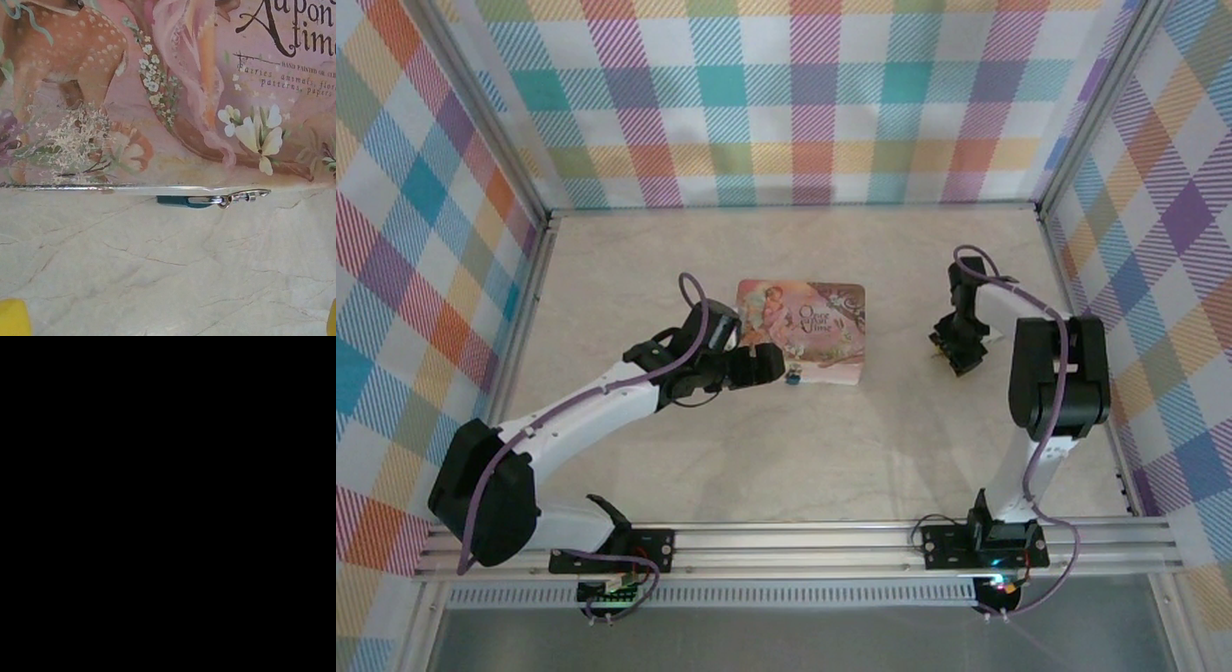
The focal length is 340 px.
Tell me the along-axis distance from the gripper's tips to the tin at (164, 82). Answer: 2.6 inches
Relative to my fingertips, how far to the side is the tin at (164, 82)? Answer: 0.2 inches left
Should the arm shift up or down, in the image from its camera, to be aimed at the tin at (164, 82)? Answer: up
